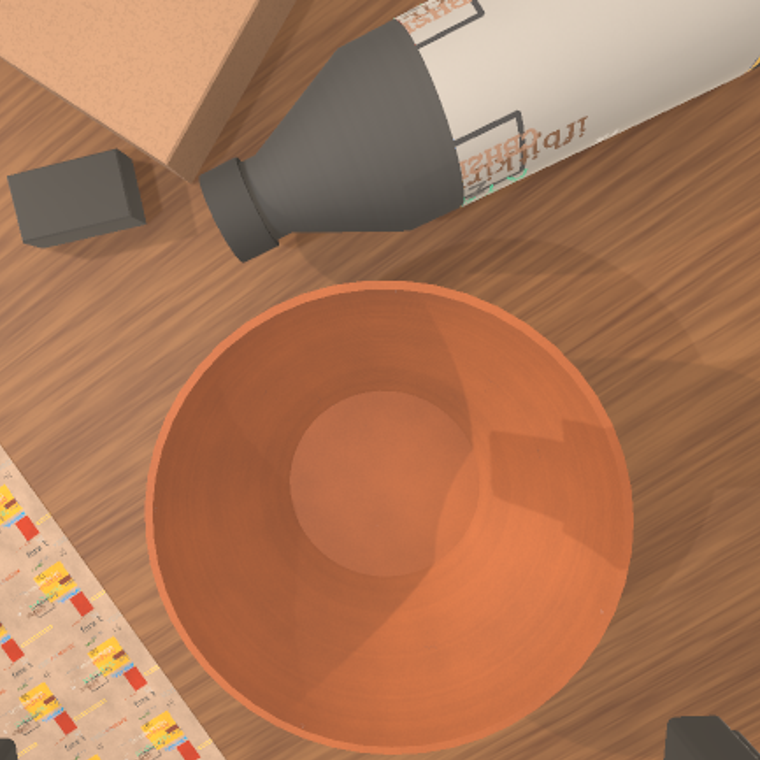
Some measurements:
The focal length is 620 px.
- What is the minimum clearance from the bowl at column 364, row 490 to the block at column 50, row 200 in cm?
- 7.5 centimeters
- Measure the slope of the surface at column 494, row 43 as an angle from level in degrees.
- 3°
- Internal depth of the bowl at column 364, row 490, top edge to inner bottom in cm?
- 5.6 centimeters
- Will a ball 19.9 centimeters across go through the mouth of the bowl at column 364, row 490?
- no
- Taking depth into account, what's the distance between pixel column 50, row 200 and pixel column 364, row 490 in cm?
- 15.5 centimeters
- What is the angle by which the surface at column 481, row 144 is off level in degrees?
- 42°
